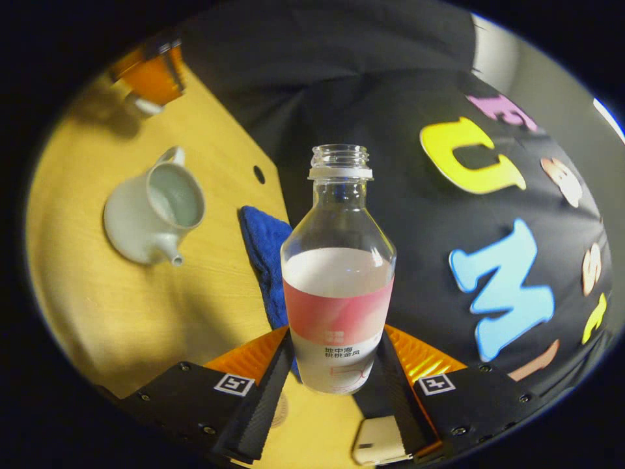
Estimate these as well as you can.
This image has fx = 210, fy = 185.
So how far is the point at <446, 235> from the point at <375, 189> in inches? Straight-line distance, the point at <446, 235> to the point at <375, 189>: 8.7 inches.
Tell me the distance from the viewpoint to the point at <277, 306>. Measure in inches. The camera depth at the point at <277, 306> is 11.8 inches.
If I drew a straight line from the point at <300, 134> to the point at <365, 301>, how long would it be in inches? Measured in 3D, the distance from the point at <300, 134> to the point at <365, 301> is 24.0 inches.
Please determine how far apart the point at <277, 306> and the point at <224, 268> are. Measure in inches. The direct distance between the point at <277, 306> and the point at <224, 268> works out to 4.1 inches.
